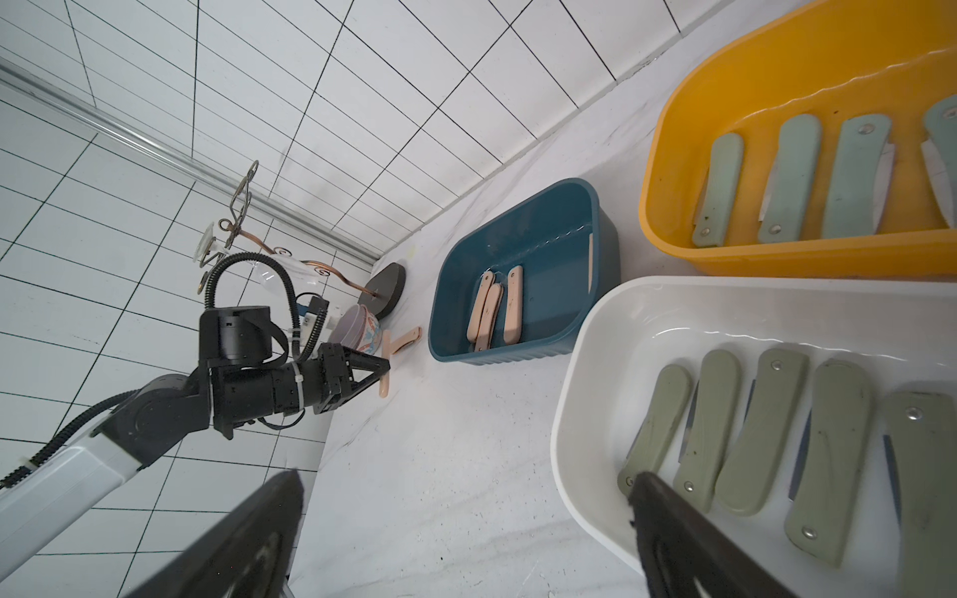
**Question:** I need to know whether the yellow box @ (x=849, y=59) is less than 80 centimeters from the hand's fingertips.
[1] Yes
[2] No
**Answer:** 1

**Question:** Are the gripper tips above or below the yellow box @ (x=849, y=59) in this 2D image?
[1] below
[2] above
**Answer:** 1

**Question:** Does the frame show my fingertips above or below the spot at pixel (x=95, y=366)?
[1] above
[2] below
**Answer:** 2

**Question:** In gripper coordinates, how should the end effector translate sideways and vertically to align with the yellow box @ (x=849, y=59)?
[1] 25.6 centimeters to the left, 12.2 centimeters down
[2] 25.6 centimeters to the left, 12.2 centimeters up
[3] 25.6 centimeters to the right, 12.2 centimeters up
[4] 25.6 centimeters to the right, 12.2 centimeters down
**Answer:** 3

